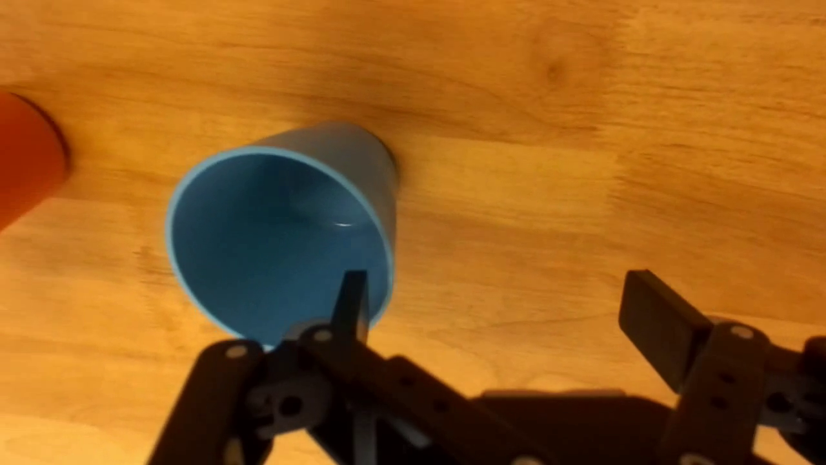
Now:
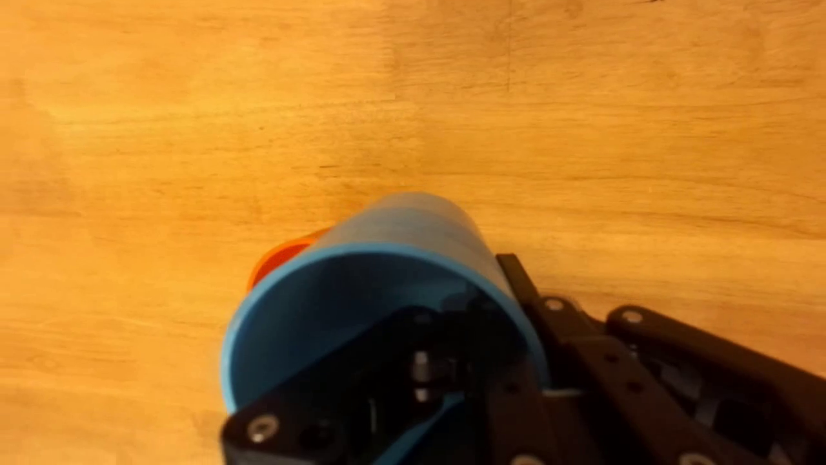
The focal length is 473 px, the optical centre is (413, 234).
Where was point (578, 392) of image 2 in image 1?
on the gripper
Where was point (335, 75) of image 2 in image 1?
out of view
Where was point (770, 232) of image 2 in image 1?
[438, 128]
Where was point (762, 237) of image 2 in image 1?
[431, 133]
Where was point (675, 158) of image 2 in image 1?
[332, 27]
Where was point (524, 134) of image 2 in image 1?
out of view
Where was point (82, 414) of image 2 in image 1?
out of view
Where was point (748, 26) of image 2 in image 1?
out of view
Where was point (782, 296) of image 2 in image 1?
[455, 203]
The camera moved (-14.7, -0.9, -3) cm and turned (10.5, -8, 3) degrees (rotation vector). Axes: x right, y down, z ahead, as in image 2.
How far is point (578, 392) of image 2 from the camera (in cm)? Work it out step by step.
Same point in image 1: it moves with the camera, so can't triangulate
Estimated depth ≈ 9.7 cm
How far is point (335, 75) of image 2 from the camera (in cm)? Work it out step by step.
Same point in image 1: out of view, so can't triangulate
Estimated depth ≈ 27.7 cm
